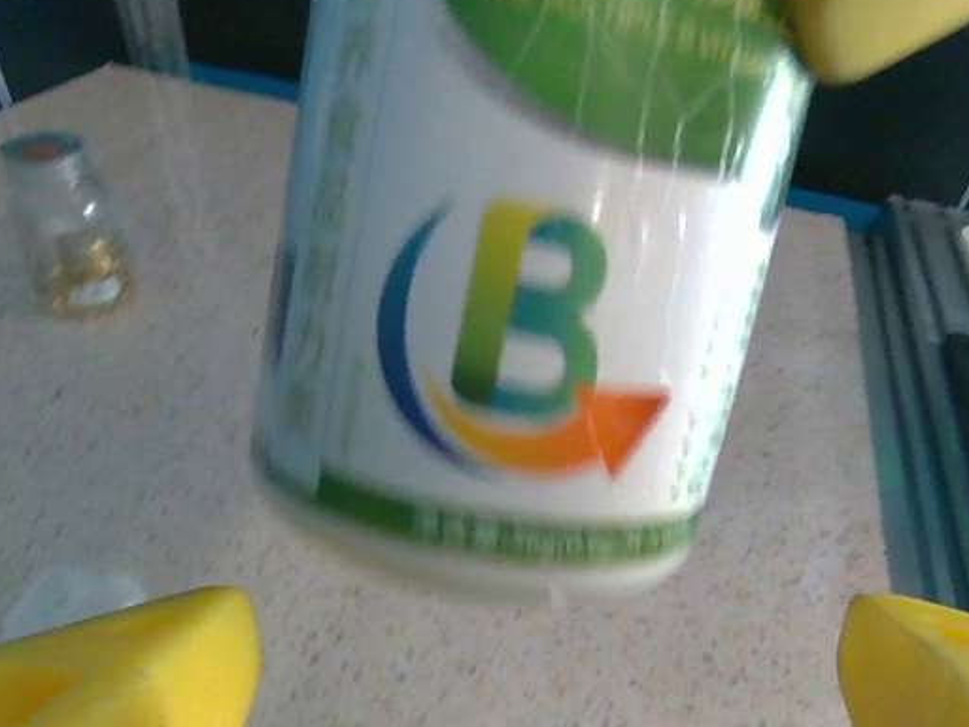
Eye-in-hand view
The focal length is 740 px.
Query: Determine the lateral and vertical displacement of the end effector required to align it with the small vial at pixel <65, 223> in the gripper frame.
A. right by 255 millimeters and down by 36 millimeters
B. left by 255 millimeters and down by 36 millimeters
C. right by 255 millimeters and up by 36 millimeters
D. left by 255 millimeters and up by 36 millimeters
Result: B
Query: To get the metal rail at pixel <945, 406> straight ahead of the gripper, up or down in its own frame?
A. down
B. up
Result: A
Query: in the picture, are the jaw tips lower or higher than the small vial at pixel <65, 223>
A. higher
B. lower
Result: B
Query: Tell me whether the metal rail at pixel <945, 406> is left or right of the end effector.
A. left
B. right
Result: B
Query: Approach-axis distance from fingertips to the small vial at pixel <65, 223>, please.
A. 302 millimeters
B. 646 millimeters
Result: A
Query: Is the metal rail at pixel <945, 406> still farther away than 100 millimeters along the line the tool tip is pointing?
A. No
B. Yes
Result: B
